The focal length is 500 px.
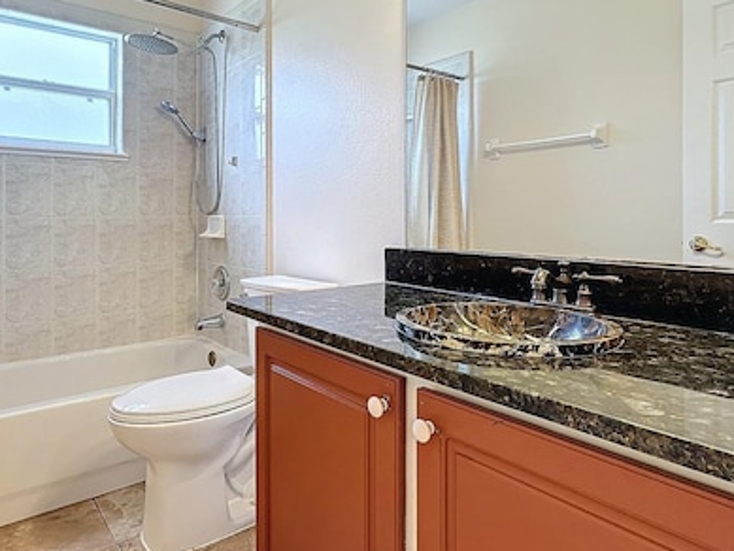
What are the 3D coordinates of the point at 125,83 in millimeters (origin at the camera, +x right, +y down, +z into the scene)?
(-1284, -1018, 2477)

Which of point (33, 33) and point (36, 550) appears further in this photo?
point (33, 33)

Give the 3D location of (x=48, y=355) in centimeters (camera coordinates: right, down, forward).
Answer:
(-154, 38, 235)

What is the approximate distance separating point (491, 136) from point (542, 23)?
1.03 feet

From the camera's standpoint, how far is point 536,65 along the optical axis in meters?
1.32

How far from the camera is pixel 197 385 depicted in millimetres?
1782

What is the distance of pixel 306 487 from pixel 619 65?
3.91 ft

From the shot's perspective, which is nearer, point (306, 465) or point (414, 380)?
point (414, 380)

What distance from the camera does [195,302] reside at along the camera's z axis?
282cm

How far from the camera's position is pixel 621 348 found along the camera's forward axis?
3.01 feet

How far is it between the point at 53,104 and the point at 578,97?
7.88ft

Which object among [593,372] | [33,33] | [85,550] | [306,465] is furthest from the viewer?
[33,33]

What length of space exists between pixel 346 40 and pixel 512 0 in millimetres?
639

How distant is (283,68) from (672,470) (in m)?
1.98

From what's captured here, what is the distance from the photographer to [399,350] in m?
0.87

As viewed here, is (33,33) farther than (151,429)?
Yes

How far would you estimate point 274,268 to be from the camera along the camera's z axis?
2236mm

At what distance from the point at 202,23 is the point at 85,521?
96.9 inches

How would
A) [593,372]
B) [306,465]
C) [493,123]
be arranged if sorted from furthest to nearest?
[493,123] → [306,465] → [593,372]

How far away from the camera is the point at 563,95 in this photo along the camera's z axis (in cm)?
128

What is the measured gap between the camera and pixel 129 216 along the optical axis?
256 cm

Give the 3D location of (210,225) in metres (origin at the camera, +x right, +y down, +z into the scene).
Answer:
(-0.85, -0.28, 2.62)

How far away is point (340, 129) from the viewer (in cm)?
183
